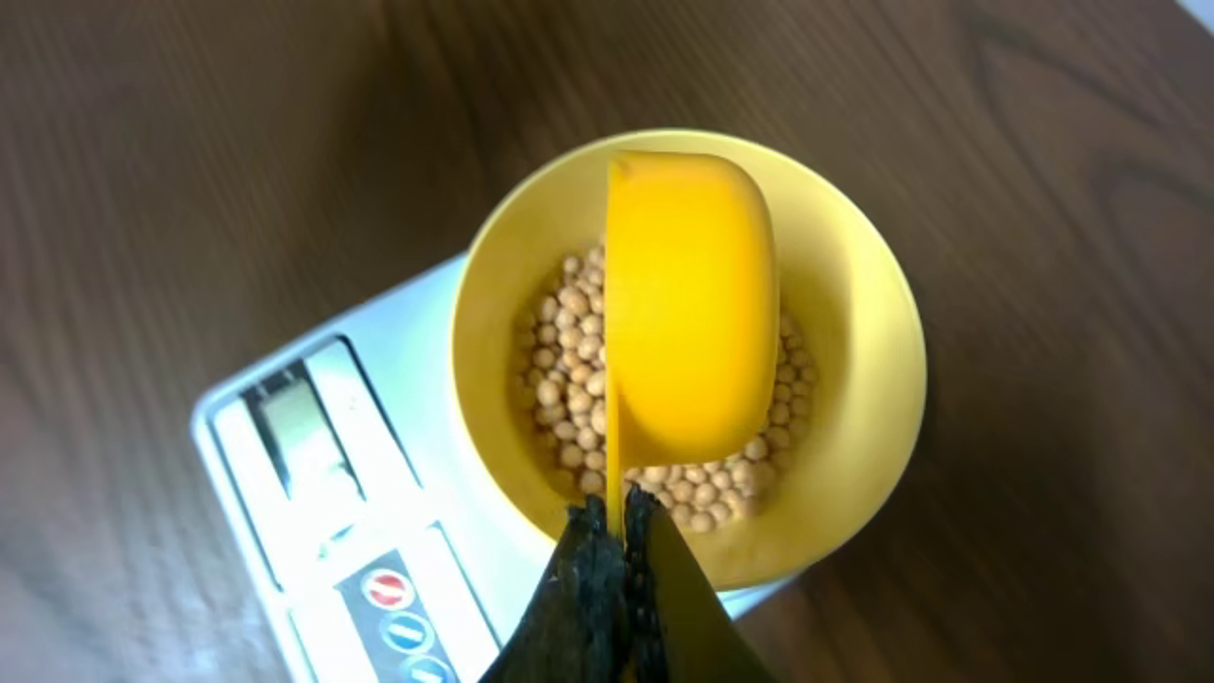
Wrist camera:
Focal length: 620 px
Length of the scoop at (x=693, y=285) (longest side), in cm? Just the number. 5.8
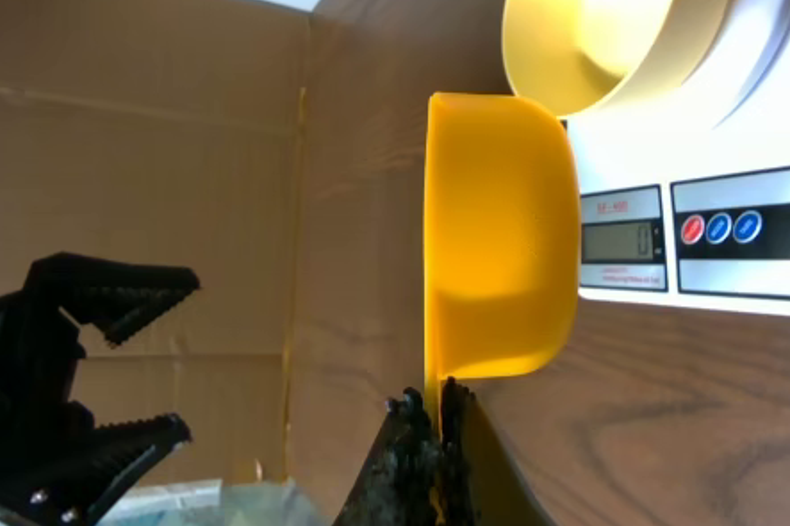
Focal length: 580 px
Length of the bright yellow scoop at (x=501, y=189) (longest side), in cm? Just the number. 5.3
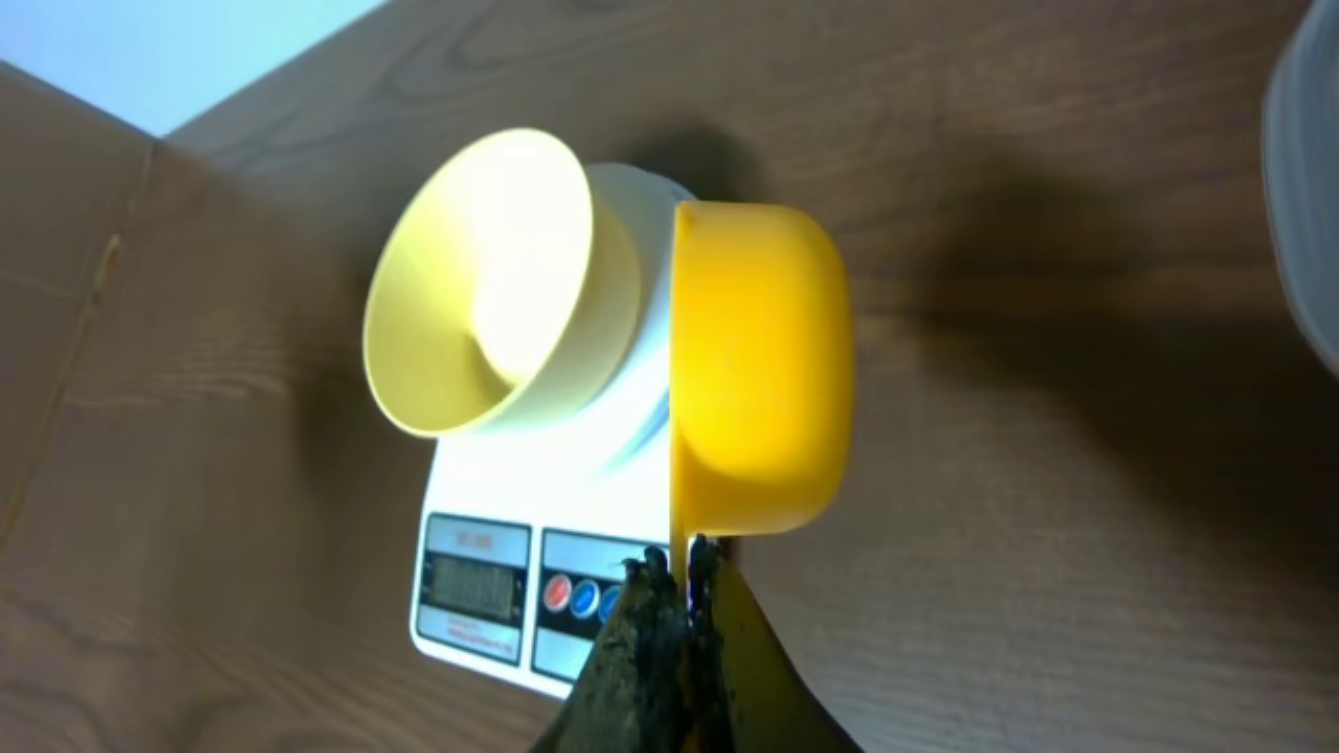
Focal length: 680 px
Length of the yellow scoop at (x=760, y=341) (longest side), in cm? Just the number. 5.4
